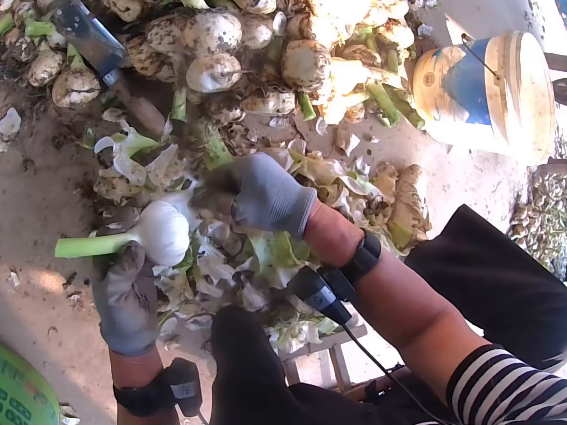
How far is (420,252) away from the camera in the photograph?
0.490m

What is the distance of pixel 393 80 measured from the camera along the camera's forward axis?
374 millimetres

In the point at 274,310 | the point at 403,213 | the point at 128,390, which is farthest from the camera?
the point at 403,213

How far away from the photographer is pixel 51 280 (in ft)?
1.136

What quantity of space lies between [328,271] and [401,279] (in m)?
0.076

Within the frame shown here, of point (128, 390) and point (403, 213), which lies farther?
point (403, 213)

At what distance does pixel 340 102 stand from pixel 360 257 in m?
0.240

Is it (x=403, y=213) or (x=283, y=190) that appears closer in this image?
(x=283, y=190)

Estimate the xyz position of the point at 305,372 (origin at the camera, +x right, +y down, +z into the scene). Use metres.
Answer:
(0.052, 0.359, 0.598)

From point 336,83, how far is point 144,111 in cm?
25.5

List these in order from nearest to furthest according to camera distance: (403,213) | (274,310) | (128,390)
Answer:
(128,390)
(274,310)
(403,213)

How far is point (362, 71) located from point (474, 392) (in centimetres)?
39.3

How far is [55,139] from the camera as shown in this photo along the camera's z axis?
0.313m

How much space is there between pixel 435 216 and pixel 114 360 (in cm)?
72.2

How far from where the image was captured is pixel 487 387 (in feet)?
0.536

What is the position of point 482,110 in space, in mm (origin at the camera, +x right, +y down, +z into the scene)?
(349, -185, 412)

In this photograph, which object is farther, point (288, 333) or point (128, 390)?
point (288, 333)

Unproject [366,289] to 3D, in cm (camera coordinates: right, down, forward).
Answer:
(8.5, 7.7, 28.6)

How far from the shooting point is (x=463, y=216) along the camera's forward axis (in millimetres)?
475

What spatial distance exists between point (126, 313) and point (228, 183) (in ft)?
0.517

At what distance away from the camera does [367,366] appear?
27.55 inches

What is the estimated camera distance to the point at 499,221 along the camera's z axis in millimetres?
862

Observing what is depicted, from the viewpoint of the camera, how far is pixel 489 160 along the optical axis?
2.461 feet
